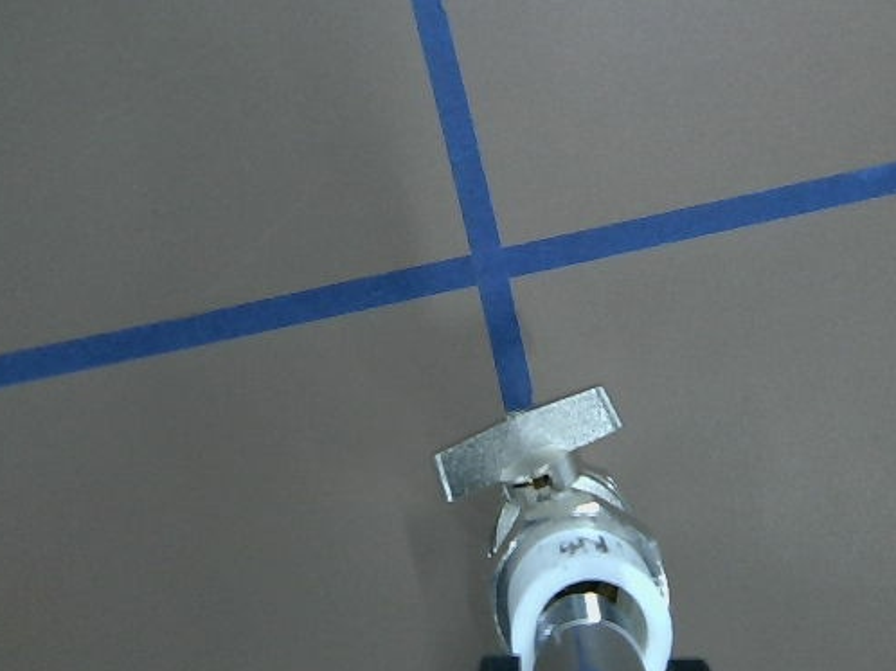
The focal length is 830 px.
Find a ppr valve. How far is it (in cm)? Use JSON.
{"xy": [580, 572], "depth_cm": 17.4}
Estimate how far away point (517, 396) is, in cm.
26.4
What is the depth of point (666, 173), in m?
0.265
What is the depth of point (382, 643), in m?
0.263
